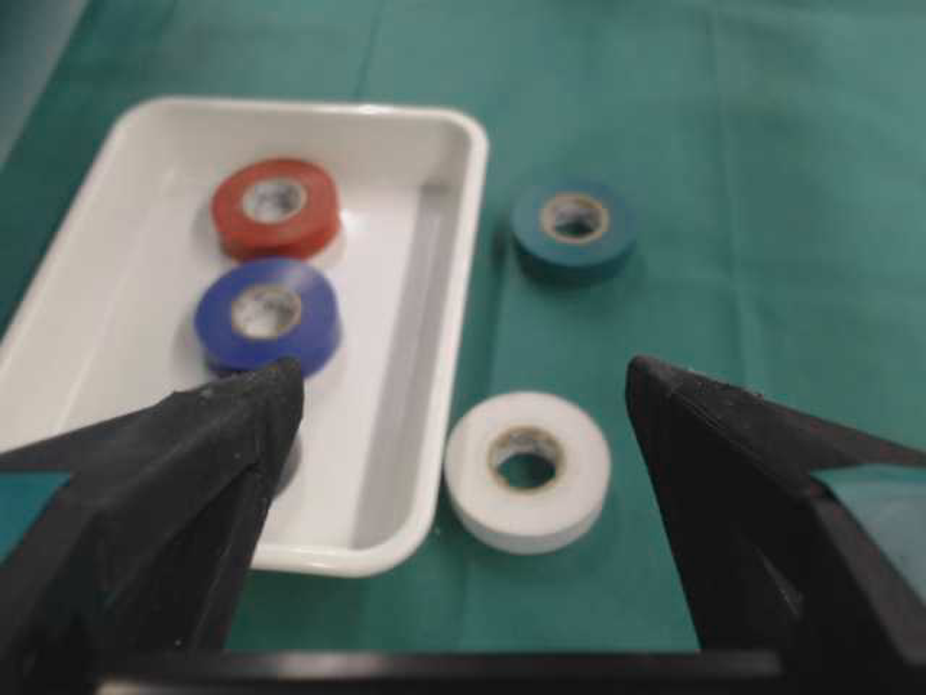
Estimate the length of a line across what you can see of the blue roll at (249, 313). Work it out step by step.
Actual size ~ 7.5 cm
Edge pixels: (198, 310), (339, 320)
Apparent size = sqrt((339 - 198)**2 + (320 - 310)**2) = 141 px
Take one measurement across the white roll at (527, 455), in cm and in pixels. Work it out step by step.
Actual size ~ 7.8 cm
Edge pixels: (527, 393), (527, 553)
Apparent size = 553 - 393 = 160 px
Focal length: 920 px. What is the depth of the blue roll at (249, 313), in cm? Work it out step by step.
Depth = focal length * actual size / apparent size = 920 * 7.5 / 141 = 48.9 cm
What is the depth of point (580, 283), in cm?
51.0
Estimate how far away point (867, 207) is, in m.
0.541
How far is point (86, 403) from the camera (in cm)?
47.5
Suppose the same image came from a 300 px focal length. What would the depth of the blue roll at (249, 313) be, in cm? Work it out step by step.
Depth = focal length * actual size / apparent size = 300 * 7.5 / 141 = 16.0 cm
